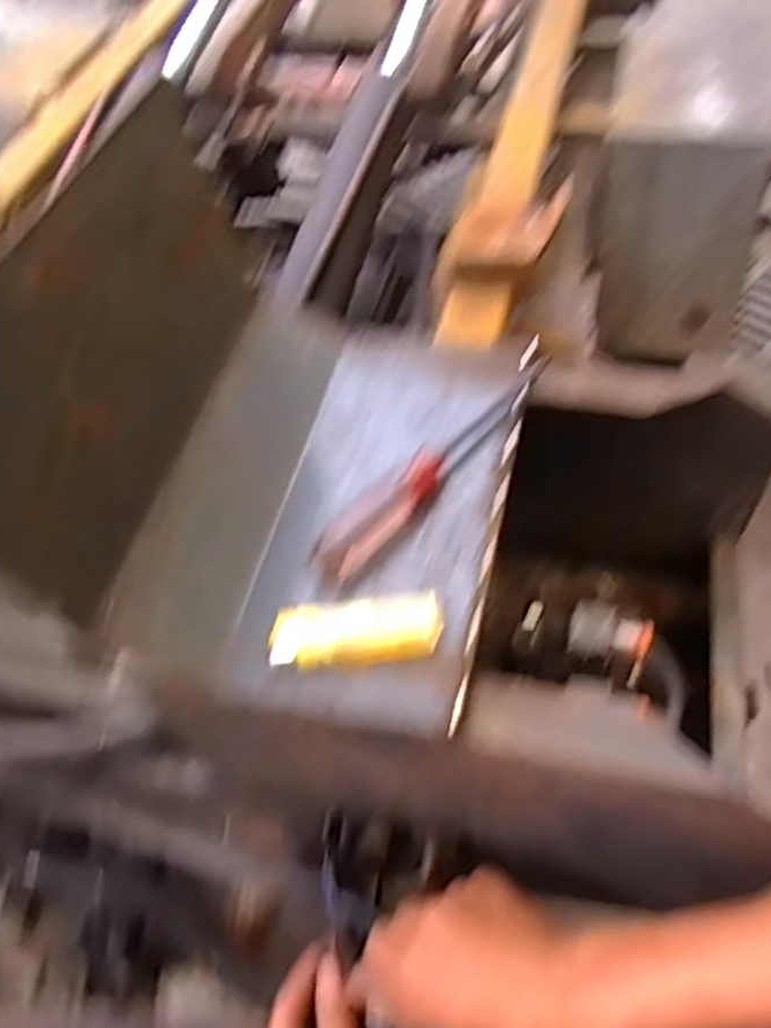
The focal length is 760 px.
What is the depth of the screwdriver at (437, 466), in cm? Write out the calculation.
Edges: (540, 359), (321, 578)
Real size across the view ≈ 17.4 cm
Size in pixels = √((540 - 321)² + (578 - 359)²) = 310 px
Distance = focal length · real size / size in pixels = 760 · 17.4 / 310 = 42.7 cm
